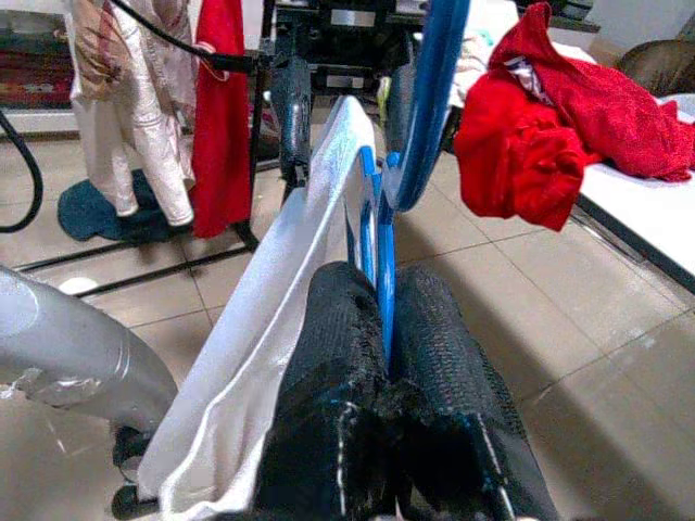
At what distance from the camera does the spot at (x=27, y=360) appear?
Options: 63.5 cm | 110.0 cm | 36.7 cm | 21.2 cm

36.7 cm

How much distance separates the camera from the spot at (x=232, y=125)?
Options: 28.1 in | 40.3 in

40.3 in

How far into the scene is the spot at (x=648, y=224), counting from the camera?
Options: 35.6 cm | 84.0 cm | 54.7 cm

54.7 cm

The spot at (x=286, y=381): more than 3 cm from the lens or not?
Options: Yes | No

Yes

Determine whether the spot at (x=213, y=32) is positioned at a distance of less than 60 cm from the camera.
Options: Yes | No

No

